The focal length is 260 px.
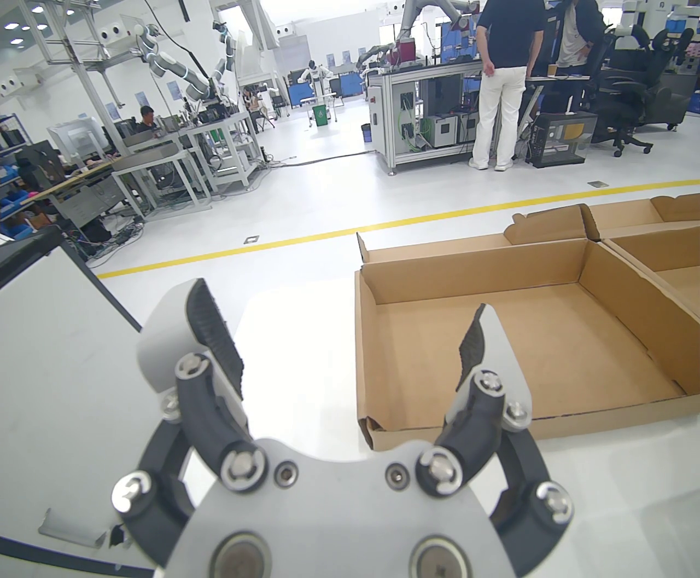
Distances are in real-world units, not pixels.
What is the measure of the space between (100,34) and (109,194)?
1886 millimetres

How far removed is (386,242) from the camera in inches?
76.55

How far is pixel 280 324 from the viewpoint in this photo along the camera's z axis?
412 mm

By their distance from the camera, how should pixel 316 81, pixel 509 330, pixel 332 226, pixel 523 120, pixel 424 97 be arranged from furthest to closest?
pixel 316 81 > pixel 424 97 > pixel 523 120 > pixel 332 226 > pixel 509 330

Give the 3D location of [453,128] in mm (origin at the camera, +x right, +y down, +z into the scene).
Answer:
(1153, -1676, 2602)

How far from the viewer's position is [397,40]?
7.805 ft

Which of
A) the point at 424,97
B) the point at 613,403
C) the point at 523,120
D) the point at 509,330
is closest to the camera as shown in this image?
the point at 613,403

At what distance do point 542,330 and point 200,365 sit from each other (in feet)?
1.223

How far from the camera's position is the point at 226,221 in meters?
2.742

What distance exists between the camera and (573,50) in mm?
2102

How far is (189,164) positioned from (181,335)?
12.778 ft

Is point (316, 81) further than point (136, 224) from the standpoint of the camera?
Yes

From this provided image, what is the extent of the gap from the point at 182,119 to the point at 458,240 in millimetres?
4068

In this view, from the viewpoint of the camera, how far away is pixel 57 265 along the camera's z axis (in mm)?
371

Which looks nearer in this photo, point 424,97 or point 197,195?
point 424,97

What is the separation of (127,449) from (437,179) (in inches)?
113.37

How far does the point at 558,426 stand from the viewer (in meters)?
0.208

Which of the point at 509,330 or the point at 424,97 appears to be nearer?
the point at 509,330

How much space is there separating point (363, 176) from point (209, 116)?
201.3 centimetres

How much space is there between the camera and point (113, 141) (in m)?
3.075

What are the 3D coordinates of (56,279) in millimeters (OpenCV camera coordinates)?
(-433, -19, 367)

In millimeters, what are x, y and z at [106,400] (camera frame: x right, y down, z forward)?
(-398, 182, 418)

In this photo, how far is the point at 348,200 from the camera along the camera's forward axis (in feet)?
8.445
